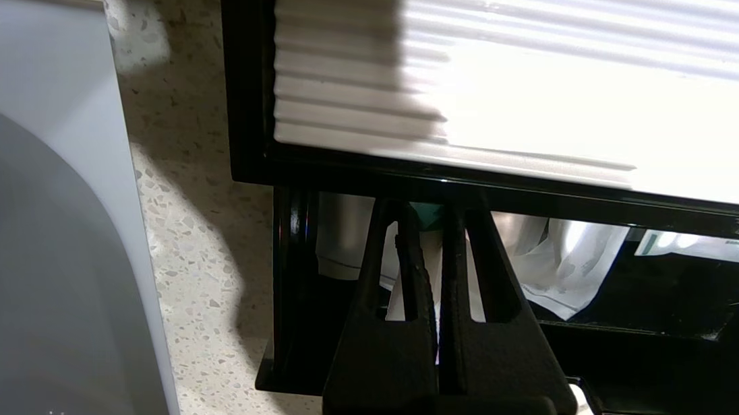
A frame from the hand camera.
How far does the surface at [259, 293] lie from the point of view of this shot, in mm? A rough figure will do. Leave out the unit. 211
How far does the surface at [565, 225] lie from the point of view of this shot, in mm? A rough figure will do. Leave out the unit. 135
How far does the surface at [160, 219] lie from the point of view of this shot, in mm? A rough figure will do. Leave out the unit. 190
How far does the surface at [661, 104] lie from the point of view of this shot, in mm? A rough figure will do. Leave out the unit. 88
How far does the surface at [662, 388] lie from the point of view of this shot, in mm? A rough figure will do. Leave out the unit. 172
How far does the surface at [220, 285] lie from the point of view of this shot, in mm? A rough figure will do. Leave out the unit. 209
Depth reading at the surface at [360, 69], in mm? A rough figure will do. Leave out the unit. 87
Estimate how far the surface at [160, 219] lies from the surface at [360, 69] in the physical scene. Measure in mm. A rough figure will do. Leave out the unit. 139
